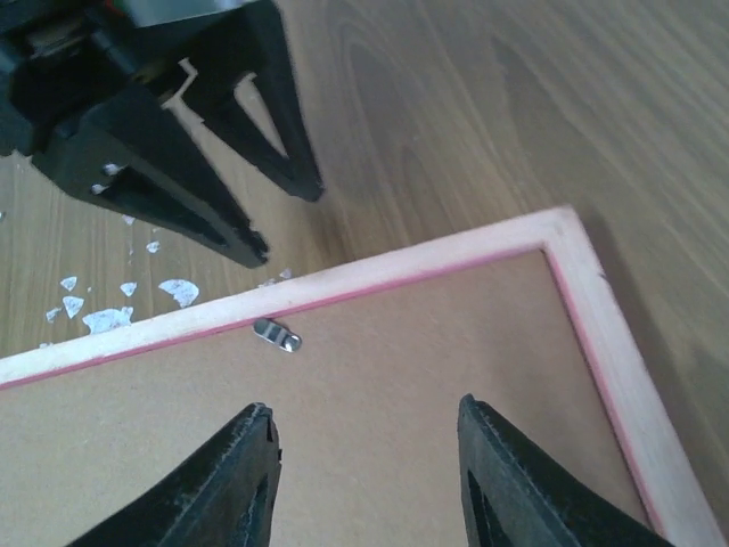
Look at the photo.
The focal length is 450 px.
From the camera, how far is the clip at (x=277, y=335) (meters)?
0.203 m.
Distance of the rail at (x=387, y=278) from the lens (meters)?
0.194 m.
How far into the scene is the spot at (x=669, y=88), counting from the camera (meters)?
0.210 m.
